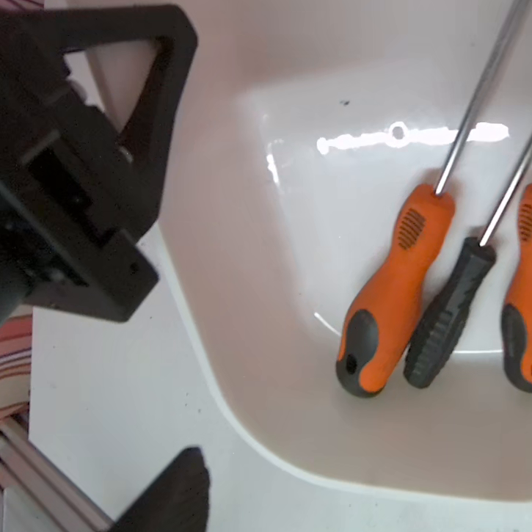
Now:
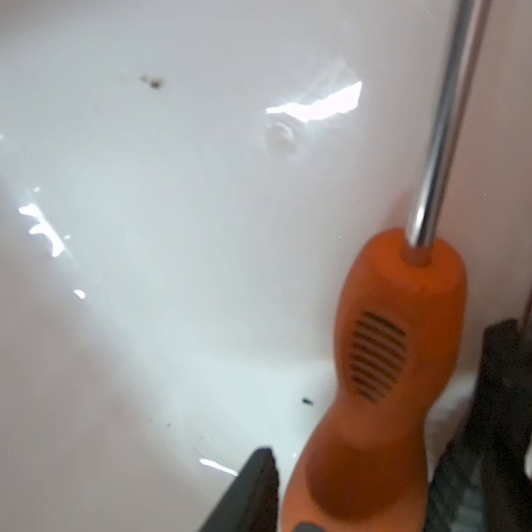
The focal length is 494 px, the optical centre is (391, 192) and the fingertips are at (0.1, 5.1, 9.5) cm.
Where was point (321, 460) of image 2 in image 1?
[374, 280]
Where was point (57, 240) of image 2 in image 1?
[276, 174]
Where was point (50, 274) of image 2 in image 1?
[269, 192]
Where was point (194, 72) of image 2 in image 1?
[365, 100]
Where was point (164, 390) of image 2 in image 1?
[303, 271]
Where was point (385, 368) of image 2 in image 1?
[413, 234]
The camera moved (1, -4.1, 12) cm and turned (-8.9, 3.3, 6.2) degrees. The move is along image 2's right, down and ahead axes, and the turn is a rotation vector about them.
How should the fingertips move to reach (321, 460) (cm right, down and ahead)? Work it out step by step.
Same point in image 1: (374, 280)
Lens distortion: small
Corrected for the turn = (374, 280) rotated by (8.9, -3.3, -6.2) degrees = (351, 205)
Parallax in y = 205 − 460 = -255 px
Pixels from centre = 205 − 192 = 13 px
Depth = (focal length × move down − pixels from centre × move ahead) ÷ parallax = (494 × (-4.1) − 13 × 12) ÷ (-255) = (-2025.4 − 156) ÷ (-255) = -2181.4 ÷ (-255) = 8.6 cm
Right of the camera ≈ -1.2 cm
Down from the camera ≈ 4.3 cm
Offset = (right, down, depth) − fingertips = (-1.2, 4.3, 8.6) − (0.1, 5.1, 9.5) = (-1.3, -0.8, -0.9) cm
Between the fingers? maybe
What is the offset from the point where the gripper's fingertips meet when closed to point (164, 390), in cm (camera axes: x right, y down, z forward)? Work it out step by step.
Same point in image 1: (303, 271)
Lens distortion: small
Corrected for the turn = (303, 271) rotated by (8.9, -3.3, -6.2) degrees = (280, 205)
Parallax in y = 205 − 390 = -185 px
Pixels from centre = 205 − 192 = 13 px
Depth = (focal length × move down − pixels from centre × move ahead) ÷ parallax = (494 × (-4.1) − 13 × 12) ÷ (-185) = (-2025.4 − 156) ÷ (-185) = -2181.4 ÷ (-185) = 11.8 cm
Right of the camera ≈ -5.4 cm
Down from the camera ≈ 4.4 cm
Offset = (right, down, depth) − fingertips = (-5.4, 4.4, 11.8) − (0.1, 5.1, 9.5) = (-5.5, -0.7, 2.3) cm
Between the fingers? no
